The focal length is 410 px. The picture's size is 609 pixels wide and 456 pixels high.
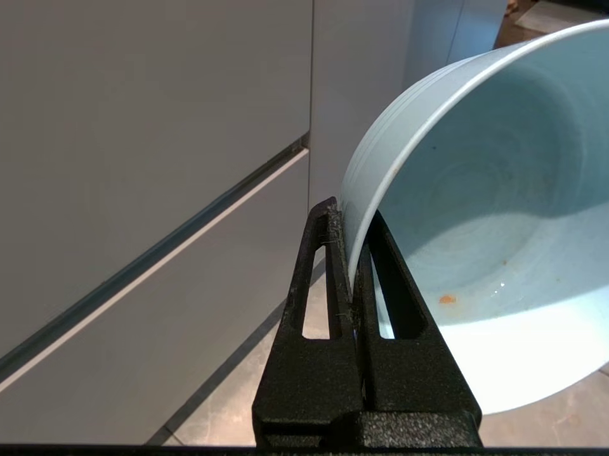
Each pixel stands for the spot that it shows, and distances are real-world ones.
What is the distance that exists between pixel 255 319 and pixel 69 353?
352 mm

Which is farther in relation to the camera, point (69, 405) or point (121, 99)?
point (69, 405)

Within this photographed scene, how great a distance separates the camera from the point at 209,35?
1.154ft

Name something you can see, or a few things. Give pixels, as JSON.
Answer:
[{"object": "dish", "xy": [524, 209]}]

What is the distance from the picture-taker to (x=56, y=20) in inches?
10.03

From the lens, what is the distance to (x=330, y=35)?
499 mm

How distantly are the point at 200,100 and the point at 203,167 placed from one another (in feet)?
0.233

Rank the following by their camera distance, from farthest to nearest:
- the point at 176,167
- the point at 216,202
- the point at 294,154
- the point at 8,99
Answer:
the point at 294,154 → the point at 216,202 → the point at 176,167 → the point at 8,99

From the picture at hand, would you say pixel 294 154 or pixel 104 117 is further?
pixel 294 154

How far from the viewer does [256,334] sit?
2.706 feet

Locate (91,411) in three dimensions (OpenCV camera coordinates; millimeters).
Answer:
(-239, 207, 452)

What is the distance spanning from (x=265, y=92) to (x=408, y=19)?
332mm

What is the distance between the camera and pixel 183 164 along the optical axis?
396mm

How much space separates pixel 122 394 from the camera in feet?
1.596

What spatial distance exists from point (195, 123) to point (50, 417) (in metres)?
0.326

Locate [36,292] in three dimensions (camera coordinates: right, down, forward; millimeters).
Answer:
(-216, 53, 327)

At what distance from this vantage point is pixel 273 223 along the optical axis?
0.600 m

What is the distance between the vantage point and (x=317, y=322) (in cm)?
82.1
